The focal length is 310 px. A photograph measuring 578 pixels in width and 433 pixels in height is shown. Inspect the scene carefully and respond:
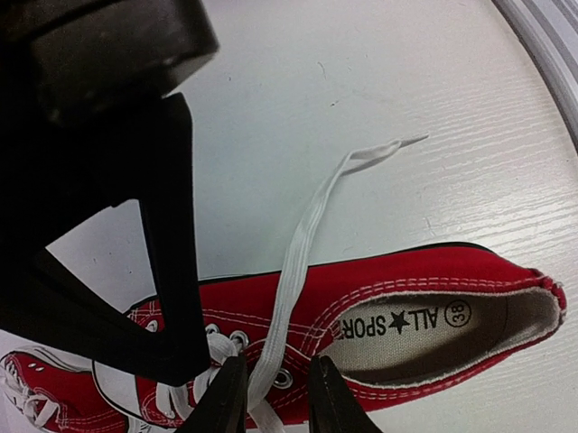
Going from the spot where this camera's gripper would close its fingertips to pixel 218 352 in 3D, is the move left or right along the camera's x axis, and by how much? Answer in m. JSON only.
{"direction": "left", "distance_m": 0.027}

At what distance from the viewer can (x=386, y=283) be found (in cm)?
9.9

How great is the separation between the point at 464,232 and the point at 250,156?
0.460 ft

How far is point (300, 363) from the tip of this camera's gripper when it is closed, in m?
0.010

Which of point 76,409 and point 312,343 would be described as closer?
point 312,343

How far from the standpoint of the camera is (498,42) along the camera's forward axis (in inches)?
6.11

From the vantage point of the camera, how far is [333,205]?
17.4cm

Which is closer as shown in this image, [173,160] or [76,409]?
[173,160]

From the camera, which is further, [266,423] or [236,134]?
[236,134]

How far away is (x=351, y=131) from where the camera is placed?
18.1 centimetres

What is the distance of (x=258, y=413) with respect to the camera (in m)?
0.103

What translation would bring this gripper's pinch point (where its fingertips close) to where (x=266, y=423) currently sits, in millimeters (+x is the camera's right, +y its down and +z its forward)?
(-6, 33, 9)

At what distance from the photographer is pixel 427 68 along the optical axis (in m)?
0.171

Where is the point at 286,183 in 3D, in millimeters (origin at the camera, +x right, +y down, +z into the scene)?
(3, -17, 188)

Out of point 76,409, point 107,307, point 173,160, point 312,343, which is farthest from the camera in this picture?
point 76,409

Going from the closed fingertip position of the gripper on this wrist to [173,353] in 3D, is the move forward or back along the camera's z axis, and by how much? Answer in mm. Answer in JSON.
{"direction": "back", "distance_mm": 19}

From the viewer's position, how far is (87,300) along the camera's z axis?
0.217 ft

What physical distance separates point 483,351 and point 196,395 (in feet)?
0.429

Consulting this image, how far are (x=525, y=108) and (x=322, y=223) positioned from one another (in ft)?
0.489

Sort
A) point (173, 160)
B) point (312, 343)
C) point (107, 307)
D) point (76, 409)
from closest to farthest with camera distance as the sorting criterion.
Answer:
point (173, 160), point (107, 307), point (312, 343), point (76, 409)

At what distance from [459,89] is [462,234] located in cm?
9.1

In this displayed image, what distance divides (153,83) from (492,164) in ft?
0.573

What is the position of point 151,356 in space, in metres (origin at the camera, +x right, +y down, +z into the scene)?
(-0.034, 0.038, 0.070)

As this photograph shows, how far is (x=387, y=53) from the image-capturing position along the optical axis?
18.4 centimetres

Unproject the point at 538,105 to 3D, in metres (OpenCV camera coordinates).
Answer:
(0.162, -0.066, 0.138)

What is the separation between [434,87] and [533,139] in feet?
0.230

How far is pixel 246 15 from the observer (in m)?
0.244
